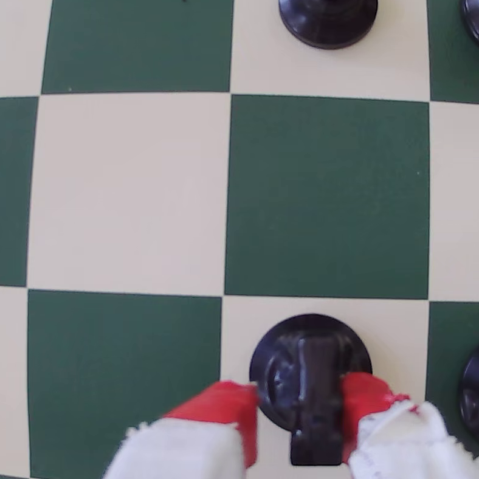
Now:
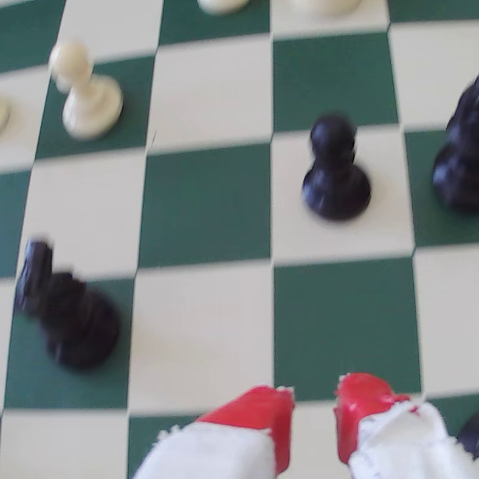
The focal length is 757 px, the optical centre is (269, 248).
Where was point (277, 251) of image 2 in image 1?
[238, 81]
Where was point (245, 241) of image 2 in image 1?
[194, 64]
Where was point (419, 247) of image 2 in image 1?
[435, 98]
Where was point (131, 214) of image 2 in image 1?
[37, 11]
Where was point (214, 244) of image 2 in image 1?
[148, 60]
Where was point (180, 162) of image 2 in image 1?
out of view
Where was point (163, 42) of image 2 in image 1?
out of view
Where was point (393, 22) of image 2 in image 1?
out of view
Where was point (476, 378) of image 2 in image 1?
out of view
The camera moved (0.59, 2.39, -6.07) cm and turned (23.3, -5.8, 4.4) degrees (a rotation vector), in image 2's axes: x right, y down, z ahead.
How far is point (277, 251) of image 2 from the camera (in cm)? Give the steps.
In image 1: (238, 81)
Lens distortion: too large to triangulate
Depth by eye: about 19.7 cm
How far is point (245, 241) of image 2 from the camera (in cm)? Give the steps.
In image 1: (194, 64)
Lens distortion: too large to triangulate
Depth by eye: about 19.9 cm
